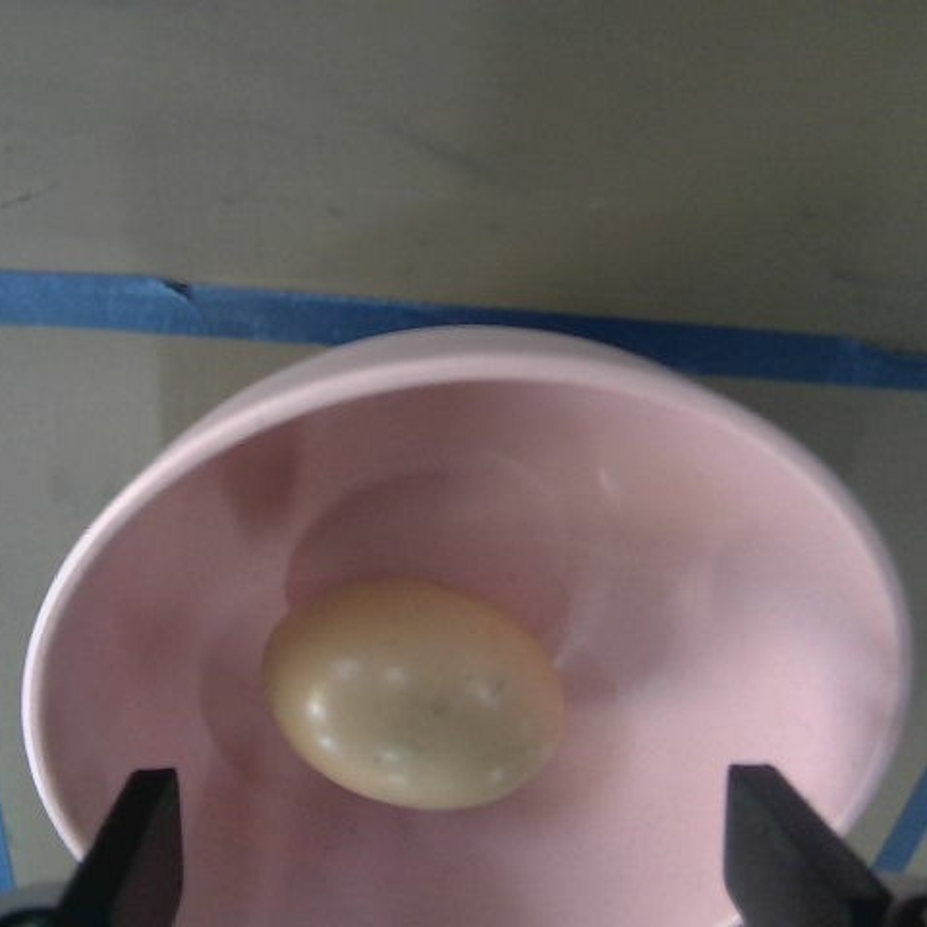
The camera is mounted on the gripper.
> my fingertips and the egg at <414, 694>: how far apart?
around 0.02 meters
